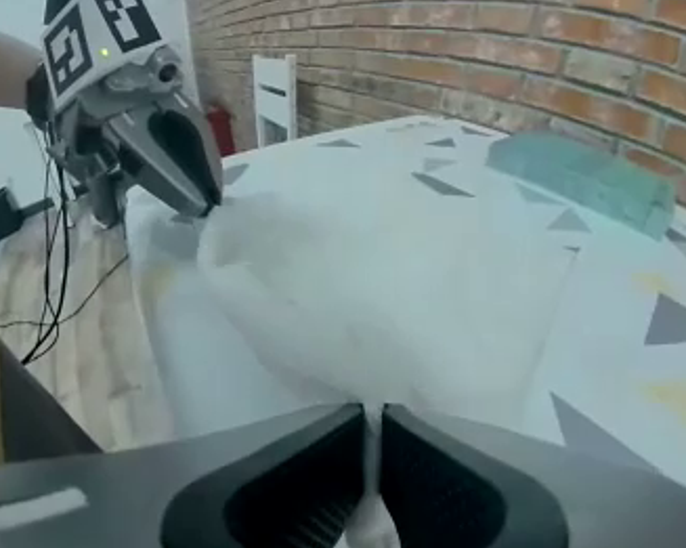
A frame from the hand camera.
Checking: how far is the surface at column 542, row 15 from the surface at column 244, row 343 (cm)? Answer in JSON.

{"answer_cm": 61.6}

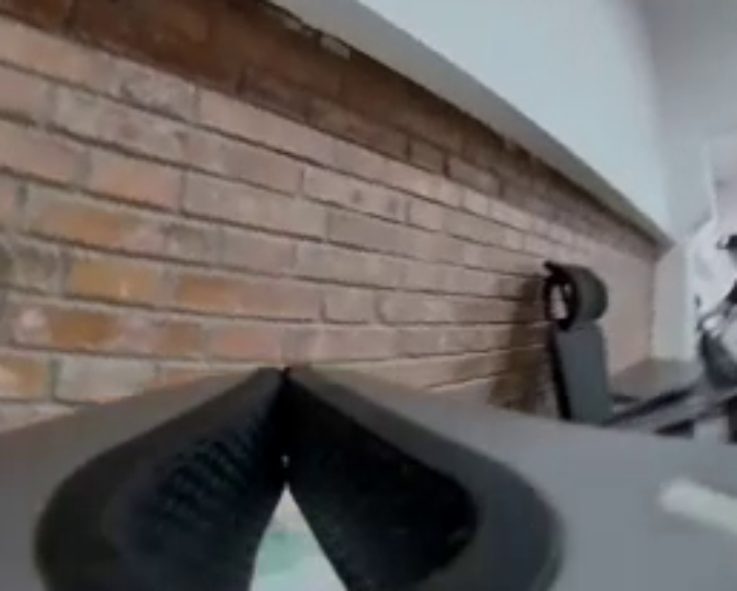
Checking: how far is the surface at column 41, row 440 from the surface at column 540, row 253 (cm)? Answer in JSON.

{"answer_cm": 126.5}

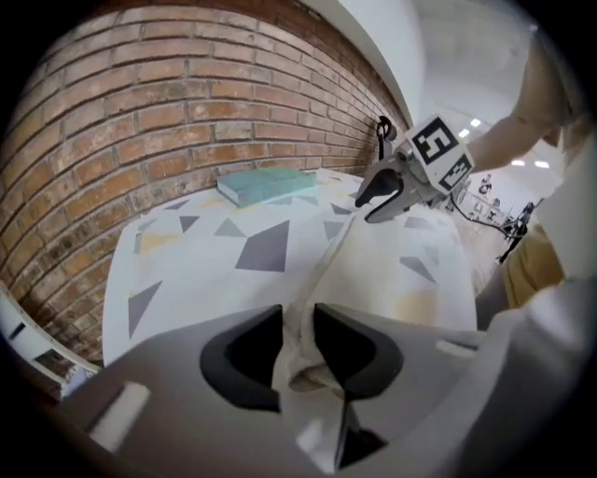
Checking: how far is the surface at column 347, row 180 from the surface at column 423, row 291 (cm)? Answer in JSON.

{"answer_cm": 47.6}

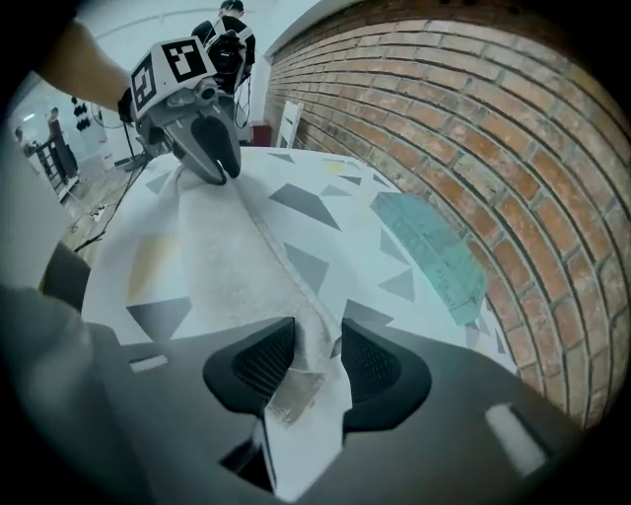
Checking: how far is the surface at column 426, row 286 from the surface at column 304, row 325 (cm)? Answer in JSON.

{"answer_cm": 18.1}

